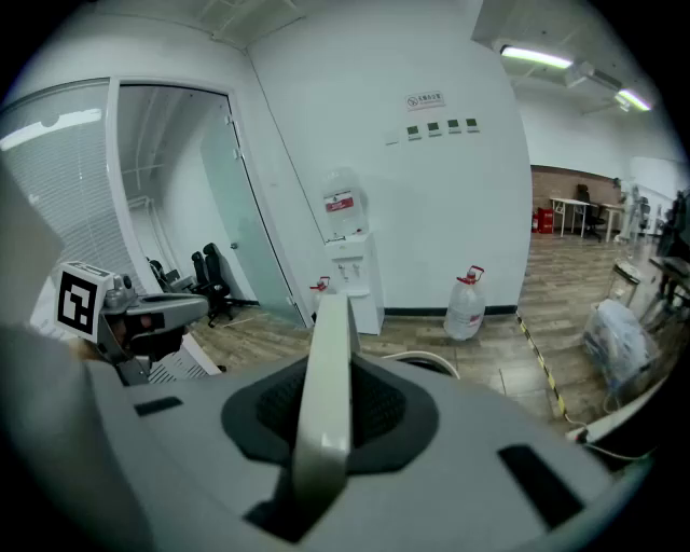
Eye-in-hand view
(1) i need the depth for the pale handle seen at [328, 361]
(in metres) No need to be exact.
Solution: 0.09 m
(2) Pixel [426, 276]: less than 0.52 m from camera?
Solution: no
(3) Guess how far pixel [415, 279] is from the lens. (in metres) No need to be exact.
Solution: 1.23 m
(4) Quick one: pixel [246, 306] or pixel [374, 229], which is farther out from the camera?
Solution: pixel [246, 306]
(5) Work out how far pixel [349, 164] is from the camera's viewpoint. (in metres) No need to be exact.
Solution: 1.01 m
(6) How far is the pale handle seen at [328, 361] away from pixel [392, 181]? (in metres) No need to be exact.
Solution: 1.16 m
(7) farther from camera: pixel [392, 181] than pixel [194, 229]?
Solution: no
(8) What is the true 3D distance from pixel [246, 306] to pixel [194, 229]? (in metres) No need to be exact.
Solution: 1.67 m
